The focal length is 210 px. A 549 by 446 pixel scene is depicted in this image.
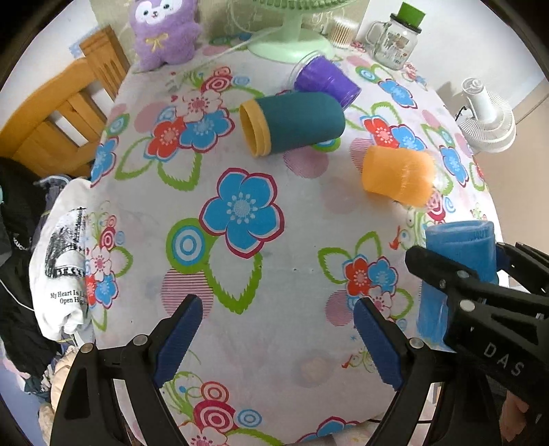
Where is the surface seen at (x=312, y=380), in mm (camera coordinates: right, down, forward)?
(38, 148, 182)

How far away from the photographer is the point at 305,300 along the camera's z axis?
0.200 m

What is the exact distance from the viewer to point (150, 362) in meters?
0.059

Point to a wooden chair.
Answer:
[58, 113]

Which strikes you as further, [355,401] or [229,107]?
[229,107]

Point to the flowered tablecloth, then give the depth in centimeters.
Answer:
(240, 213), 21.3 centimeters

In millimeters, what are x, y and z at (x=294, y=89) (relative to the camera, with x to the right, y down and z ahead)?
(27, -224, 258)

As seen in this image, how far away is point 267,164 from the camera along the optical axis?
0.743 ft

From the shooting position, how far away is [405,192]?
0.189m

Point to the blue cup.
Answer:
[462, 245]

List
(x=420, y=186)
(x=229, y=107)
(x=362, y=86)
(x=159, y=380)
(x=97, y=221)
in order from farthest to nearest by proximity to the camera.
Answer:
(x=362, y=86)
(x=229, y=107)
(x=97, y=221)
(x=420, y=186)
(x=159, y=380)

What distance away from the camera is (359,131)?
9.77 inches

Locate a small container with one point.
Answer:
(339, 29)

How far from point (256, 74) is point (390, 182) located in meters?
0.266

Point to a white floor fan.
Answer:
(487,116)

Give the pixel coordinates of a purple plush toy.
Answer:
[164,31]

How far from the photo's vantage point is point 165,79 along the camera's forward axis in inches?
9.97

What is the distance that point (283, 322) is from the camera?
19.4cm

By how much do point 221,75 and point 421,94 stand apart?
0.412 metres

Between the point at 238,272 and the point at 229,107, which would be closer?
the point at 238,272

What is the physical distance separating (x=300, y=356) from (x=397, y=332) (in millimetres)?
140

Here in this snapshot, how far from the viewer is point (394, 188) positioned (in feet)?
0.629

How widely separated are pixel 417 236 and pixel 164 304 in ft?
0.996
